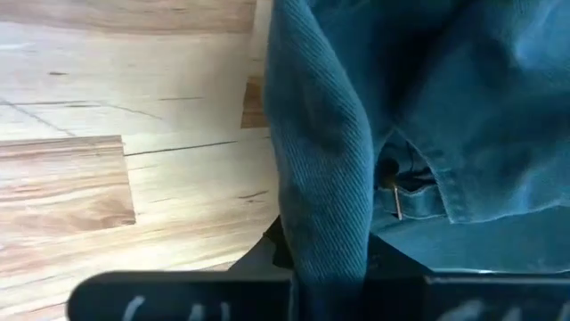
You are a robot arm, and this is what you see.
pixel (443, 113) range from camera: 11.3 centimeters
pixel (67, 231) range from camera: 11.3 centimeters
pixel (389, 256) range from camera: 6.4 centimeters
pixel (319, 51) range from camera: 6.8 centimeters
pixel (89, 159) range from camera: 9.7 centimeters
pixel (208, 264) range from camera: 16.8 centimeters
